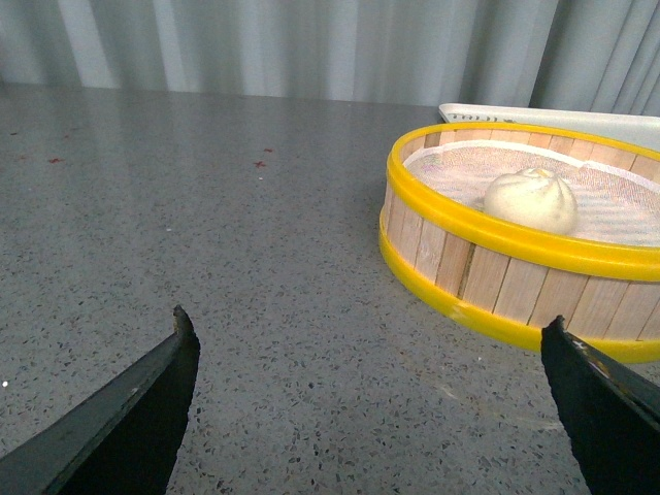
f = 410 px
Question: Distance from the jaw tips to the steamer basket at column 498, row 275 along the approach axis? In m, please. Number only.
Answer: 0.10

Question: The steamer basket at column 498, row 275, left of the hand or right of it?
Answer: right

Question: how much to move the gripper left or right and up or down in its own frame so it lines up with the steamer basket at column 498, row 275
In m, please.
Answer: right 0.08 / down 0.04

